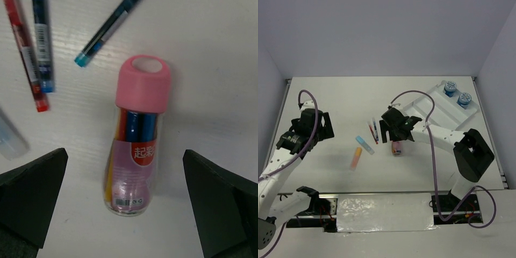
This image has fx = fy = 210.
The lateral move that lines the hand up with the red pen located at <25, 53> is 0.09 m left.
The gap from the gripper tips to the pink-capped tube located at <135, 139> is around 0.02 m.
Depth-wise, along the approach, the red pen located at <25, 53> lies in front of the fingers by 0.09 m.
